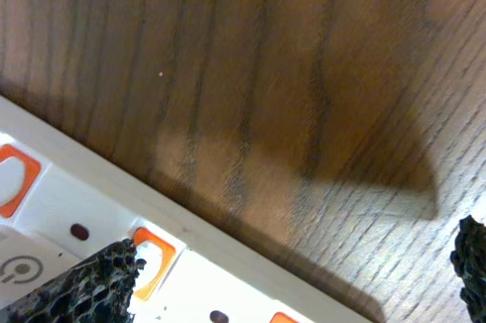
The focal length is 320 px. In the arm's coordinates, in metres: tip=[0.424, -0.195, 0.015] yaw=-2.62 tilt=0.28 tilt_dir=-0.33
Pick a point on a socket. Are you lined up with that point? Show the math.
Socket: at (58, 234)
Going straight down, the gripper lands at: (293, 225)
Gap right in the image ≈ -0.075 m
Gap up in the image ≈ 0.002 m
Image right, in the arm's axes = (cos(yaw), sin(yaw)) = (cos(-2.62), sin(-2.62)) = (-0.867, -0.498)
Image up, in the arm's axes = (-sin(yaw), cos(yaw)) = (0.498, -0.867)
Move = gap right * image right + gap up * image up = -0.075 * (-0.867, -0.498) + 0.002 * (0.498, -0.867) = (0.066, 0.036) m
Goal = tip + move = (0.424, -0.195) + (0.066, 0.036) = (0.490, -0.159) m
Distance to move = sqrt(0.066^2 + 0.036^2) = 0.075 m
Lined up (within 0.02 m)? 0.075 >= 0.02, so no
